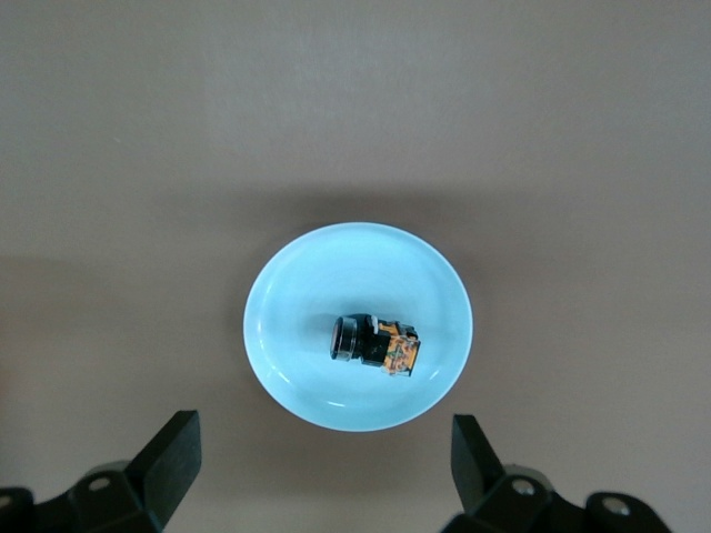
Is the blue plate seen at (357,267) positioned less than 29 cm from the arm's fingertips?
Yes
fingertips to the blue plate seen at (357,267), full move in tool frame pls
Right by 1.2 cm, up by 3.9 cm, forward by 18.6 cm
